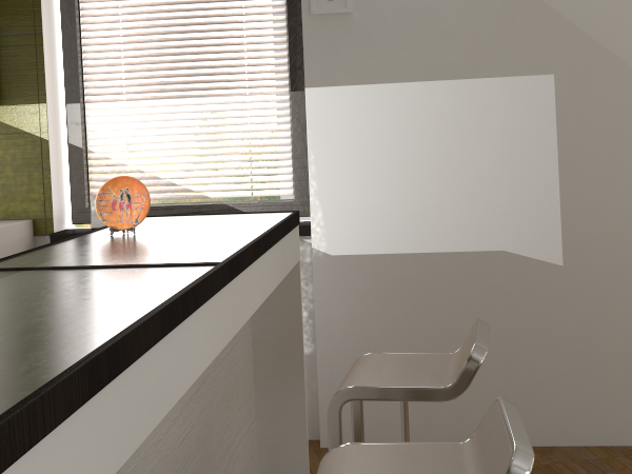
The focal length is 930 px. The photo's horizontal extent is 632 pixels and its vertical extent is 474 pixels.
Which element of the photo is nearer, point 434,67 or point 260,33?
point 434,67

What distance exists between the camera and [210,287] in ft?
6.78

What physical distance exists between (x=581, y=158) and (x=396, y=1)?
107cm

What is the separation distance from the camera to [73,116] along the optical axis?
4.56 meters

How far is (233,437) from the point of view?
3336 mm

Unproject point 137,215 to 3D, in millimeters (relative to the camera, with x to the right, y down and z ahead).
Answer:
(-588, -72, 3074)

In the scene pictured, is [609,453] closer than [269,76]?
Yes

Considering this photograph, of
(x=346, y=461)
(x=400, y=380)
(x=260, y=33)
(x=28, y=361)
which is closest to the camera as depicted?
(x=28, y=361)

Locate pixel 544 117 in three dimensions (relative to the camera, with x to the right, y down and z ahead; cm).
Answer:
(100, -52, 407)

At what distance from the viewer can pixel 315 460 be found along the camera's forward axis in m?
4.18

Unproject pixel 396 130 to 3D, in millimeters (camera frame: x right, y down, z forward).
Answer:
(359, -477, 4141)

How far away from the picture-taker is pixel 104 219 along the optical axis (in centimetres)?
307

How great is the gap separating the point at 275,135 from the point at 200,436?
1989 mm

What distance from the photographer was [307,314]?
4391 mm

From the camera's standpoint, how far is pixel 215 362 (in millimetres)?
3075

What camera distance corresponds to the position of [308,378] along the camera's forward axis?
4.43 m

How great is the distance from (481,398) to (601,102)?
55.6 inches

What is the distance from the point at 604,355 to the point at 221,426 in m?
1.88

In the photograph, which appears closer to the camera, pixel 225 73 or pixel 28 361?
pixel 28 361

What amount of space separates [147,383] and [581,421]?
3.04 meters

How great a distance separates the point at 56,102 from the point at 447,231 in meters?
1.99

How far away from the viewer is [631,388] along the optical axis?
4.17 m

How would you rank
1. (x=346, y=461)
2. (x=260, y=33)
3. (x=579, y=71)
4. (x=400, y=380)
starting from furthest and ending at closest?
(x=260, y=33), (x=579, y=71), (x=400, y=380), (x=346, y=461)
